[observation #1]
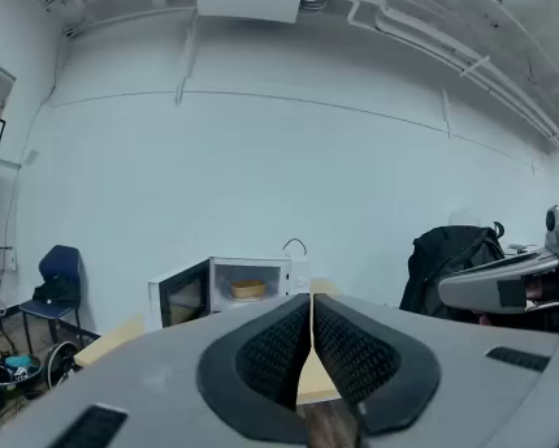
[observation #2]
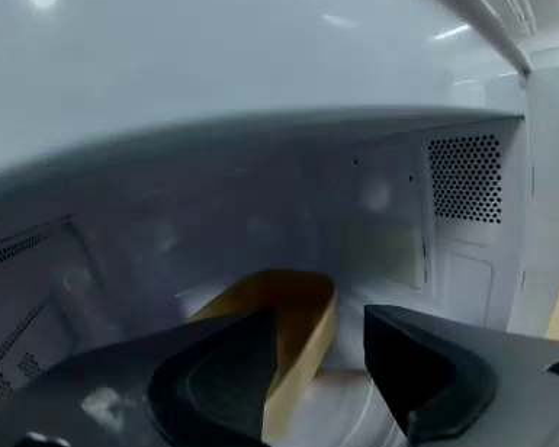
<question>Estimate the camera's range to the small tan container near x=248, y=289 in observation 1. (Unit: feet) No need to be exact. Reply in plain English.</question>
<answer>Its depth is about 3 feet.</answer>
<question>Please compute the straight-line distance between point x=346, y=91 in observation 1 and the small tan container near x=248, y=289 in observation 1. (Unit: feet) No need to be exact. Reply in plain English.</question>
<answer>About 5 feet, straight-line.</answer>
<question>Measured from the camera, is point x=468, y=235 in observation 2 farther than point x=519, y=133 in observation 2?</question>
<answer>yes</answer>
